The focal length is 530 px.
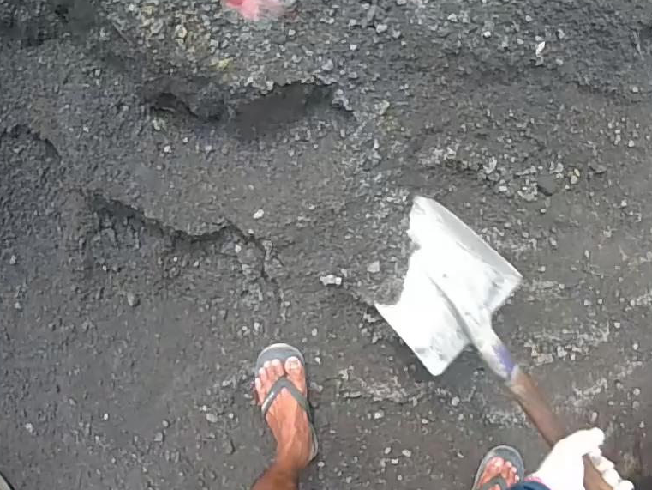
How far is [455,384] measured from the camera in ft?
3.462

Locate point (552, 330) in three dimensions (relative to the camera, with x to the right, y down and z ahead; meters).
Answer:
(0.482, 0.179, 1.044)

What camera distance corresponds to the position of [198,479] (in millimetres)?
1116

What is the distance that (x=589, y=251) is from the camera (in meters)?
1.058

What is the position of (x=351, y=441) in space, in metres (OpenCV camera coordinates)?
(0.044, 0.409, 1.060)

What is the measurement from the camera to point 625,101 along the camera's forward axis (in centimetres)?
100.4

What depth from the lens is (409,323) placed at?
940mm

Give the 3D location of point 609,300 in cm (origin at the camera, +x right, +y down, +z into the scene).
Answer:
(62.6, 11.3, 105.1)

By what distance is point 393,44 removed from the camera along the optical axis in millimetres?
861

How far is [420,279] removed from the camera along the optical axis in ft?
3.126

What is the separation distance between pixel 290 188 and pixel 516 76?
484 millimetres

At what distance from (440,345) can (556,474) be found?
360mm

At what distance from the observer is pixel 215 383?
107.2 centimetres

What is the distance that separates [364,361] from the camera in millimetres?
1050

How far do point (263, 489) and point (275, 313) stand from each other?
353mm
